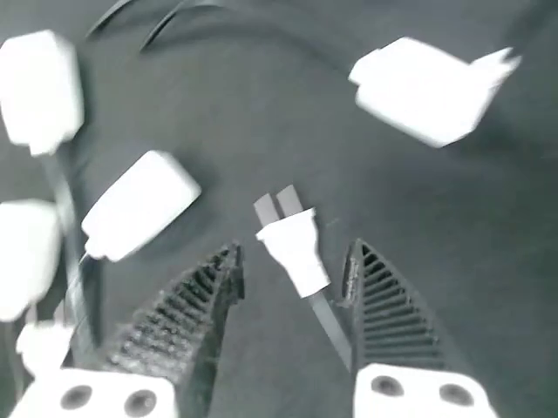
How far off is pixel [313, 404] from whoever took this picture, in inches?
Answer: Depth: 7.7 inches.
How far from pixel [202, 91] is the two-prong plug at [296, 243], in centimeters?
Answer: The distance is about 9.2 centimeters.
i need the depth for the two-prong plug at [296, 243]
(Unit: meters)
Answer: Somewhere near 0.190 meters.
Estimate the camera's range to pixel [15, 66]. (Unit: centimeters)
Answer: 20.0 centimeters, roughly.
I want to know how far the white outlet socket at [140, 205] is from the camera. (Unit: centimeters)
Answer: Maybe 18.2 centimeters.
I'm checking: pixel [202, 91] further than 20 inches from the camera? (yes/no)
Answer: No.
